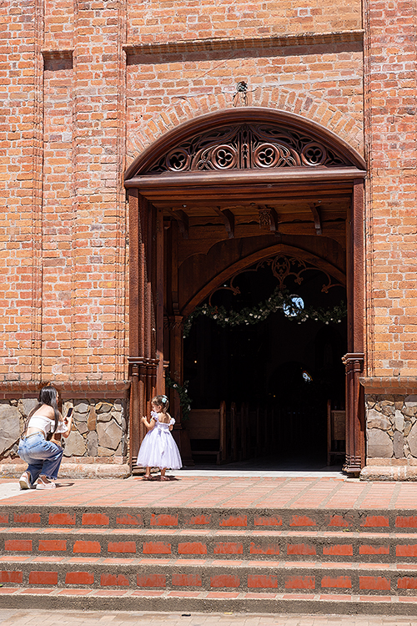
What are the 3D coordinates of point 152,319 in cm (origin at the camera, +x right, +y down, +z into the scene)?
(-76, 8, 1141)

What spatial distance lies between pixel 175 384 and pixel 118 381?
2.97 m

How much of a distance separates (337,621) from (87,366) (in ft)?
18.0

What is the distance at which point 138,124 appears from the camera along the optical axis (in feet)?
36.2

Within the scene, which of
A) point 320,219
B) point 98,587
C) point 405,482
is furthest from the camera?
point 320,219

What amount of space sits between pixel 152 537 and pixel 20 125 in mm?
6260

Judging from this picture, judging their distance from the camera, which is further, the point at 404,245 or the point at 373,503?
the point at 404,245

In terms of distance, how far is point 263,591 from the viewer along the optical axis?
666 centimetres

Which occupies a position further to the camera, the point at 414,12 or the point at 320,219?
the point at 320,219

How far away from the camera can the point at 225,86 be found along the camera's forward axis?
35.7 ft

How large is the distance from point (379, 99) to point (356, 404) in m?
3.73

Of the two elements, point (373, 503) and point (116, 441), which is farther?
point (116, 441)

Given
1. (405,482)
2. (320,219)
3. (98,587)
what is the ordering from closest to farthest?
(98,587) → (405,482) → (320,219)

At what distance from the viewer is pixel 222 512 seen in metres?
7.35

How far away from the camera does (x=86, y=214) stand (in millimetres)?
10891

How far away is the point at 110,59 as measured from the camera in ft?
36.1

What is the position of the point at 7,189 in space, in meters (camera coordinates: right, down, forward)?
(-2.65, -1.62, 11.14)

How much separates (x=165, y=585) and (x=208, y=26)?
7.16m

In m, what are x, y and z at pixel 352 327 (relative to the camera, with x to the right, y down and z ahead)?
(1.82, 0.18, 10.73)

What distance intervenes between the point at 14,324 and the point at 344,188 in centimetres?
454

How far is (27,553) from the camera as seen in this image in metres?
7.36

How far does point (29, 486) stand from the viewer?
30.3ft

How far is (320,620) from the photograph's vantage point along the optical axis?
612cm
